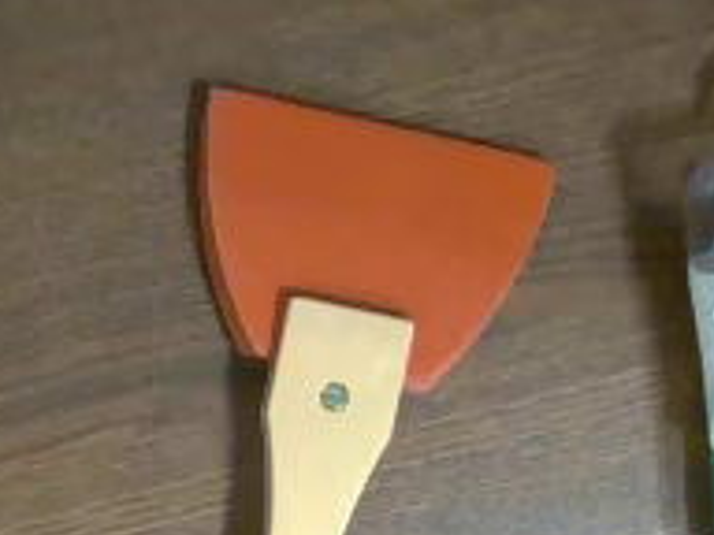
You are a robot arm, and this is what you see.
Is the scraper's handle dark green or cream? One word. Cream
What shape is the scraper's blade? A fan shape, wider at the top
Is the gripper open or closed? The gripper's state can't be made out in this view.
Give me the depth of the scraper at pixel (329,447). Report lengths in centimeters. 32.2 cm.
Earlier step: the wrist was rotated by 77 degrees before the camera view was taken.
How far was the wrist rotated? 77 degrees
